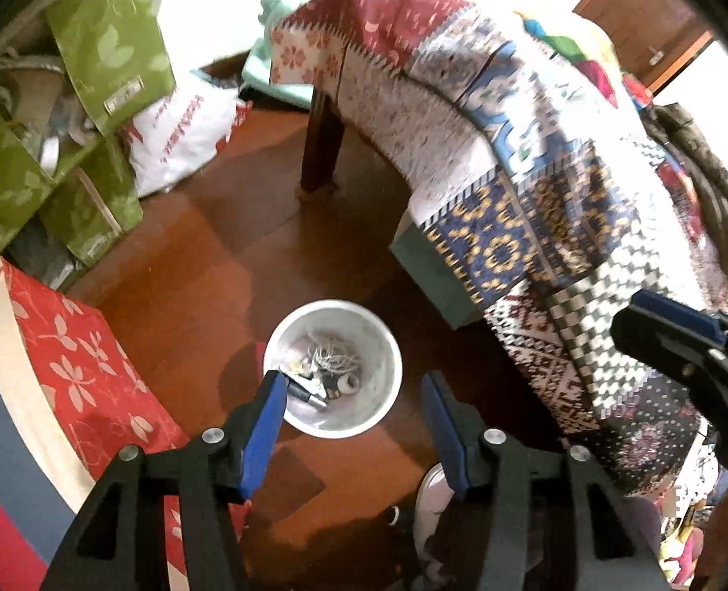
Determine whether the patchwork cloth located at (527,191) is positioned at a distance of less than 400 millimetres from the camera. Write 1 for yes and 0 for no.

1

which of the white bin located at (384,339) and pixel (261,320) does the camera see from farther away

pixel (261,320)

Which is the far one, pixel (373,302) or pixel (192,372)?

pixel (373,302)

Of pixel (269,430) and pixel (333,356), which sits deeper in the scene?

pixel (333,356)

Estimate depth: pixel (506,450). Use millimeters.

68 millimetres

